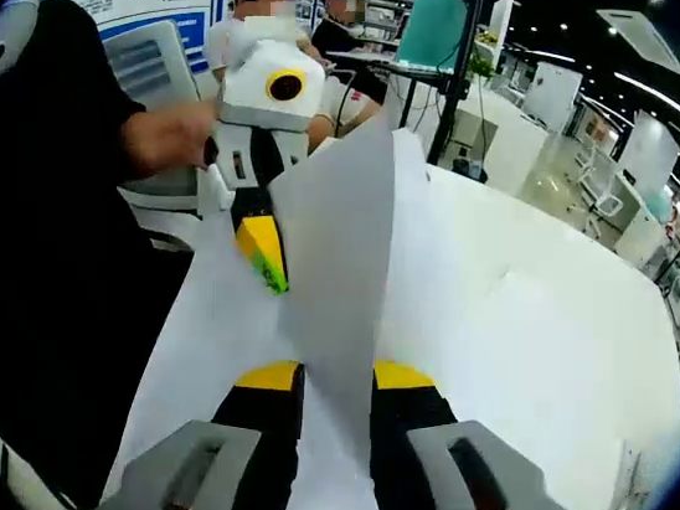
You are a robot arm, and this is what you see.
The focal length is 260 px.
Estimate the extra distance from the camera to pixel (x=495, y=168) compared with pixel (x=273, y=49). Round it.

57 inches.

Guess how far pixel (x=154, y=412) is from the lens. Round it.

5 inches.

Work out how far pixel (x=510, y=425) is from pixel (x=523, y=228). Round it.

12 inches.

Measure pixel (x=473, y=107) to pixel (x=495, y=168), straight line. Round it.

19 inches.

